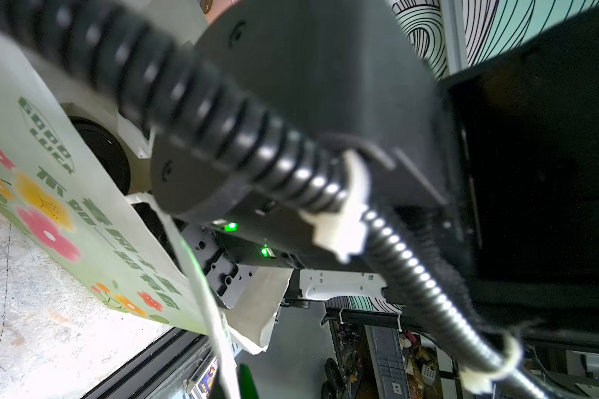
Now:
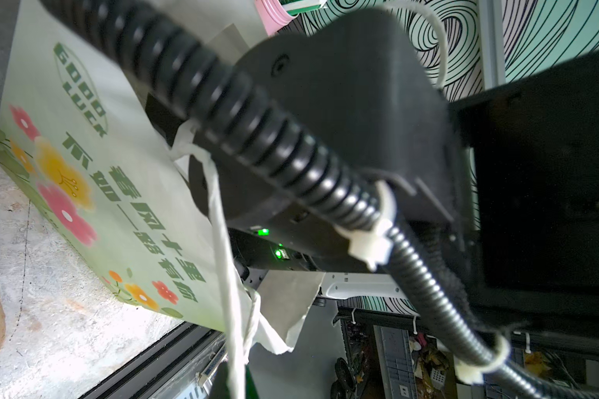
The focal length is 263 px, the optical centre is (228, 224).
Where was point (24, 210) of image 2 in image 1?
[5, 227]
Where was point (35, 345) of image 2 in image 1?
[19, 360]
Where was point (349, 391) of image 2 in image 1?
[340, 391]
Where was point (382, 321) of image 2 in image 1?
[368, 320]
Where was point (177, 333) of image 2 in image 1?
[164, 340]
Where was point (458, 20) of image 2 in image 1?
[425, 30]
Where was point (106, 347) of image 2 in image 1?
[92, 358]
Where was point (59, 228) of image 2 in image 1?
[41, 246]
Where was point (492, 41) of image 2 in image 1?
[457, 50]
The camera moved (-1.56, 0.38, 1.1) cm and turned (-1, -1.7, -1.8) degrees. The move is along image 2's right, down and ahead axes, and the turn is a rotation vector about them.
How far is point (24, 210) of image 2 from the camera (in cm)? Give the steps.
Match in image 1: (5, 227)
Lens distortion: small
Corrected for the turn = (5, 227) rotated by (1, 1.7, 1.8) degrees = (18, 216)
Disparity in x = 18 − 24 = -6 px, too small to triangulate
Estimated depth ≈ 28.5 cm
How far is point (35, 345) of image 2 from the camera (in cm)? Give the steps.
Match in image 1: (19, 360)
Lens distortion: small, but non-square pixels can throw off triangulation
Estimated depth ≈ 28.3 cm
